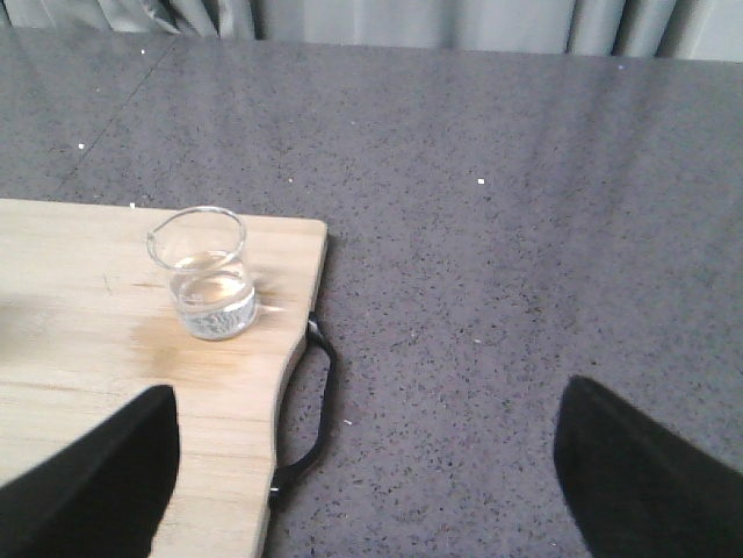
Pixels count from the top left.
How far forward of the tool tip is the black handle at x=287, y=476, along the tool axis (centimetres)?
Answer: Around 11.9 centimetres to go.
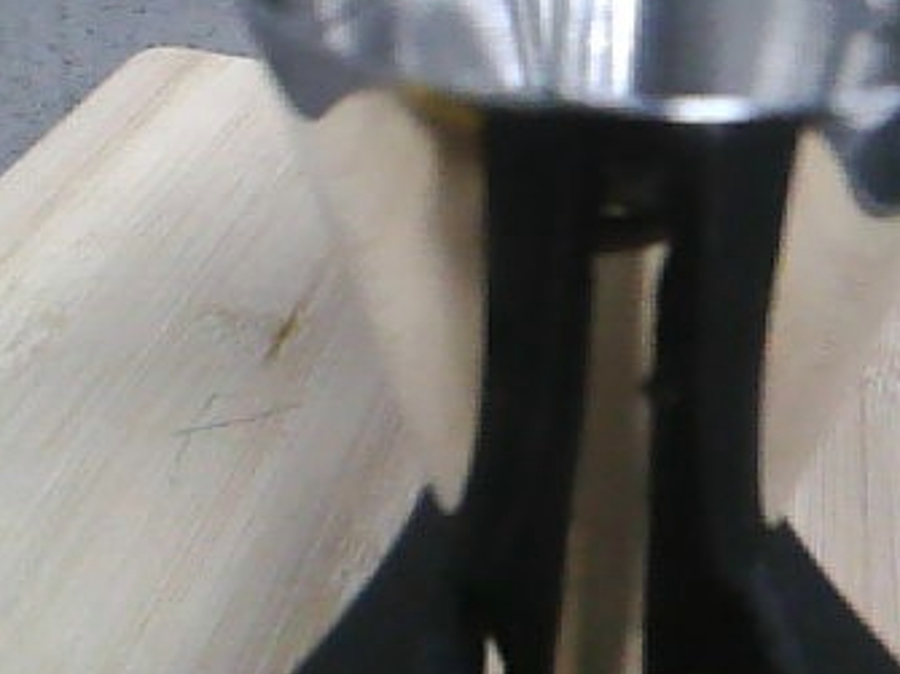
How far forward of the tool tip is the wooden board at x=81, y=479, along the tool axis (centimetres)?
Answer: Around 8.2 centimetres to go.
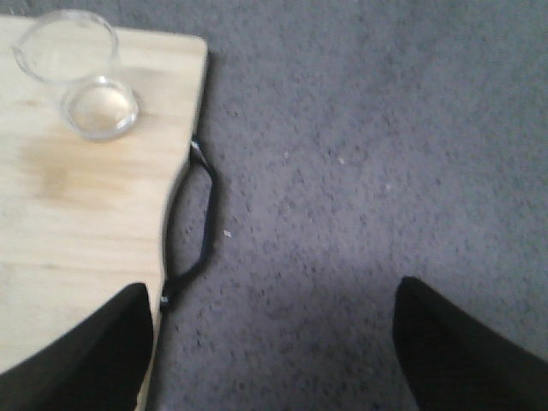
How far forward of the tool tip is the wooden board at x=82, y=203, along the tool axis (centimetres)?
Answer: Around 12.3 centimetres to go.
